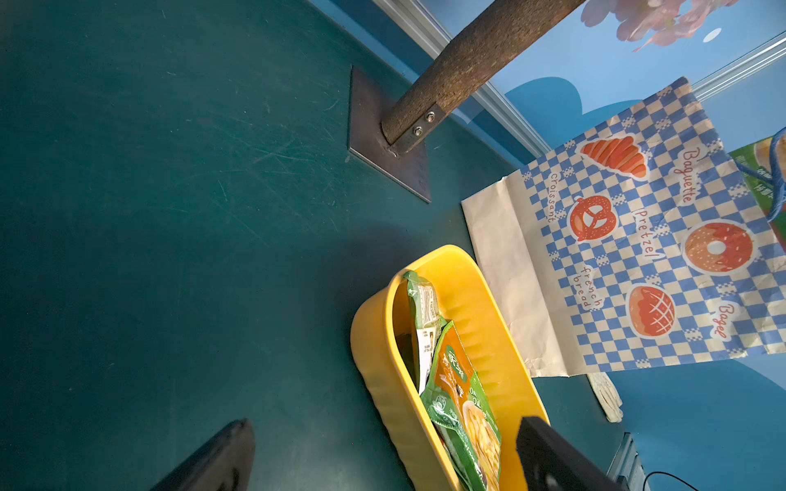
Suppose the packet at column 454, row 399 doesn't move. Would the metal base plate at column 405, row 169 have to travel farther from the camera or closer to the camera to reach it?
closer
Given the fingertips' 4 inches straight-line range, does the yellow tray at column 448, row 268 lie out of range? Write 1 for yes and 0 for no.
1
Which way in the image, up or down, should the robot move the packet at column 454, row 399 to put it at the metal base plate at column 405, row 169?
up
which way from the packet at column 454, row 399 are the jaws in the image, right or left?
left
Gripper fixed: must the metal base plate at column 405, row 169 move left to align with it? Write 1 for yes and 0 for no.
1
